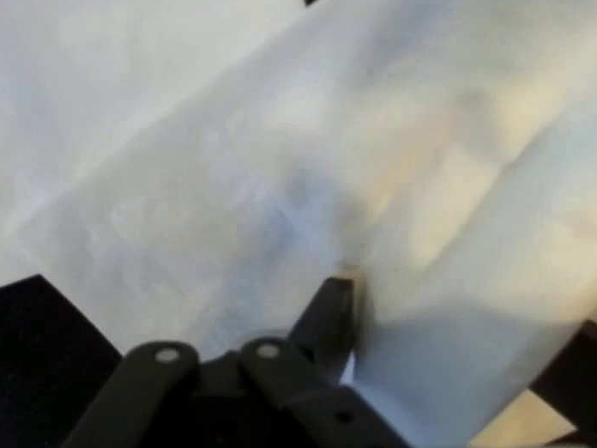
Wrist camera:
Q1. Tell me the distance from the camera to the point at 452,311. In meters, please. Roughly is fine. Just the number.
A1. 0.14

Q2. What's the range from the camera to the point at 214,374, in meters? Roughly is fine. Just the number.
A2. 0.12

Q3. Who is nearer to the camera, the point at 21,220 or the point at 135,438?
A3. point at 135,438

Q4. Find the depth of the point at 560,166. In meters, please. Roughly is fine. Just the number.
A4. 0.14

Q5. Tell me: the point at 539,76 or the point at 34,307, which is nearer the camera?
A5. point at 539,76

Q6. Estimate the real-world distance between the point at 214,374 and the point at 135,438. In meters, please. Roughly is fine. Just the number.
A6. 0.03

